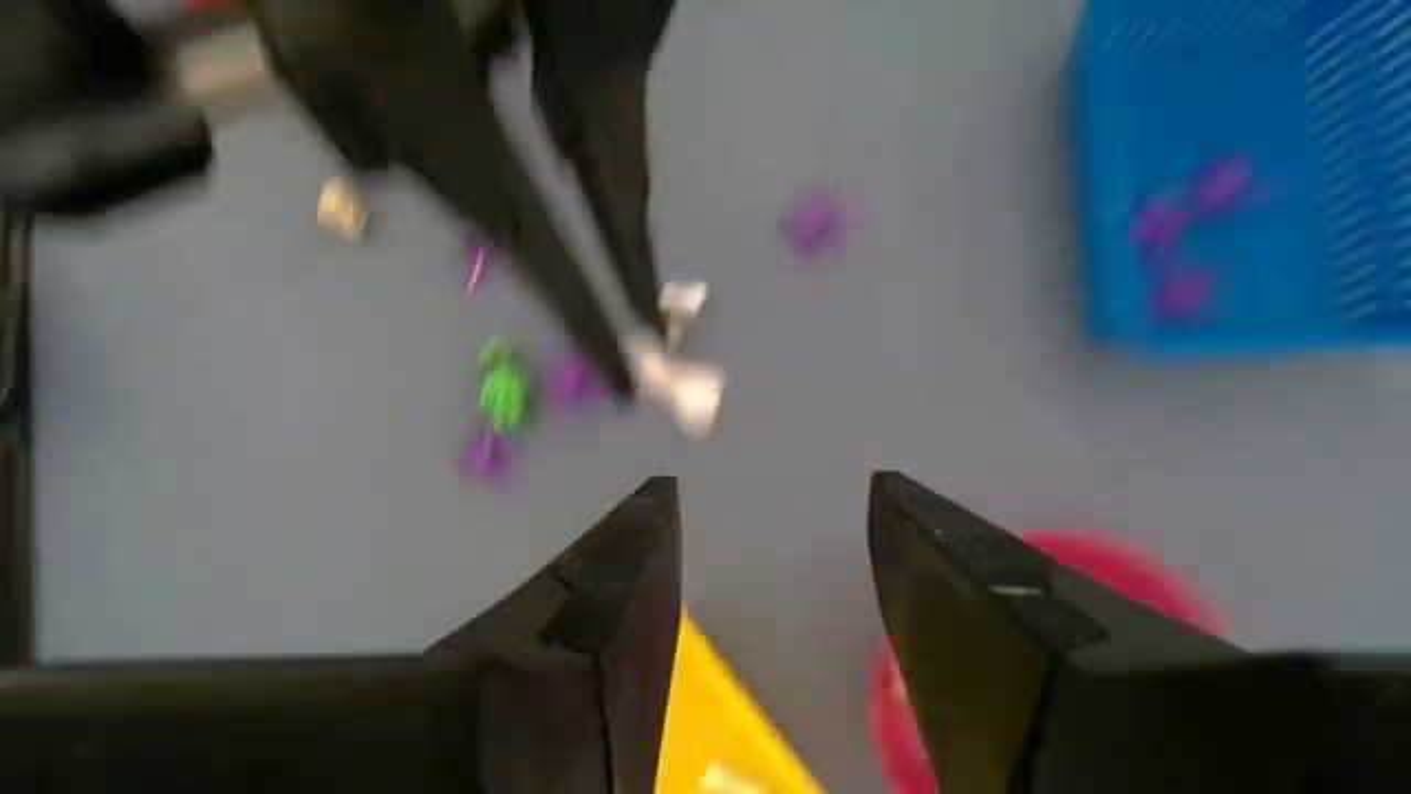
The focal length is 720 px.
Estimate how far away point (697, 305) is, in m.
0.309
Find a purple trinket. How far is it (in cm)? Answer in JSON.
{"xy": [810, 228], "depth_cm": 30.9}
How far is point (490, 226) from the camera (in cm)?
12.8
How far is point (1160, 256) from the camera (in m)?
0.289
